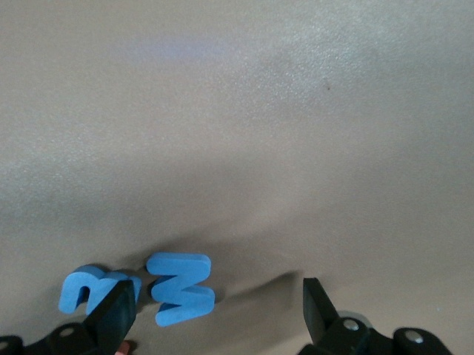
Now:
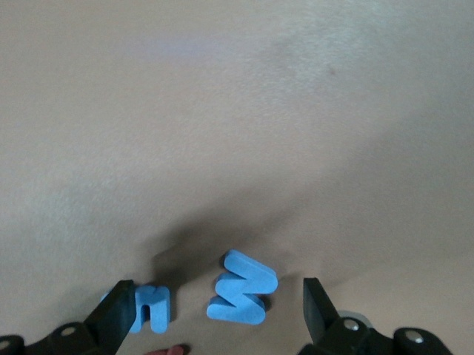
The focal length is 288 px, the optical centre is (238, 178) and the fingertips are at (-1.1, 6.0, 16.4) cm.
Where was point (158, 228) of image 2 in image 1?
[123, 217]
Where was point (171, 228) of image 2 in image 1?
[136, 219]
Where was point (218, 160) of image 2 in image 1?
[197, 156]
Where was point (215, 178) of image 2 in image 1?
[192, 175]
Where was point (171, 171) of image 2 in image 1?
[146, 159]
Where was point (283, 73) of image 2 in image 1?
[279, 79]
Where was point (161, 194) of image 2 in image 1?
[132, 181]
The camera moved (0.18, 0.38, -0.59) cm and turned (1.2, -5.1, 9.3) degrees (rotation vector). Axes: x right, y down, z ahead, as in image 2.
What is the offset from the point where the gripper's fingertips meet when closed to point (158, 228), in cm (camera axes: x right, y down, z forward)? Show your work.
In image 1: (123, 217)
Lens distortion: small
Corrected for the turn = (123, 217) rotated by (-1.2, 5.1, -9.3) degrees = (159, 237)
Disparity in y = 237 - 228 = 9 px, too small to triangulate
Estimated depth ≈ 15.7 cm
Right of the camera = (x - centre x) × depth / focal length = (158 - 238) × 15.7 / 288 = -4.4 cm
Down from the camera = (y - centre y) × depth / focal length = (228 - 178) × 15.7 / 288 = 2.7 cm
From the fingertips = (right, down, depth) - fingertips = (-4.4, 2.7, 15.7) - (-1.1, 6.0, 16.4) = (-3.3, -3.3, -0.7) cm
If I closed now, would that point be between the fingertips? no
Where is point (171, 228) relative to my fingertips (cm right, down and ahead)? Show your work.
In image 1: (136, 219)
Lens distortion: small, but the point shifts too little to triangulate reliably
Estimated depth ≈ 15.7 cm
Right of the camera = (x - centre x) × depth / focal length = (171 - 238) × 15.7 / 288 = -3.7 cm
Down from the camera = (y - centre y) × depth / focal length = (228 - 178) × 15.7 / 288 = 2.7 cm
From the fingertips = (right, down, depth) - fingertips = (-3.7, 2.7, 15.7) - (-1.1, 6.0, 16.4) = (-2.6, -3.3, -0.7) cm
If I closed now, would that point be between the fingertips? no
